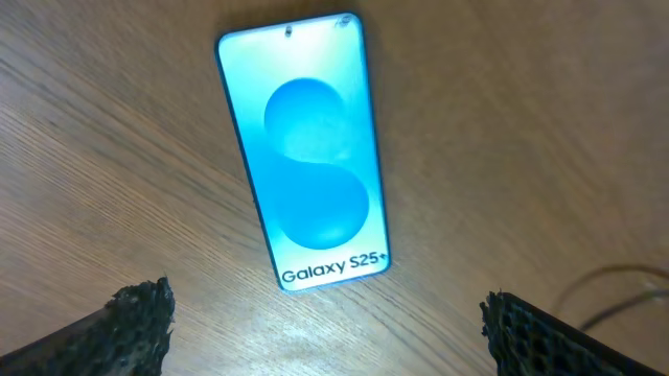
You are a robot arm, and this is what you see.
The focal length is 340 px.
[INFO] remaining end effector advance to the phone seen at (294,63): 11cm
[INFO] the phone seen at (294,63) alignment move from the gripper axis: Left by 2cm, then up by 5cm
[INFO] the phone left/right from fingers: Left by 2cm
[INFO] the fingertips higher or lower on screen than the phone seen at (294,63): Lower
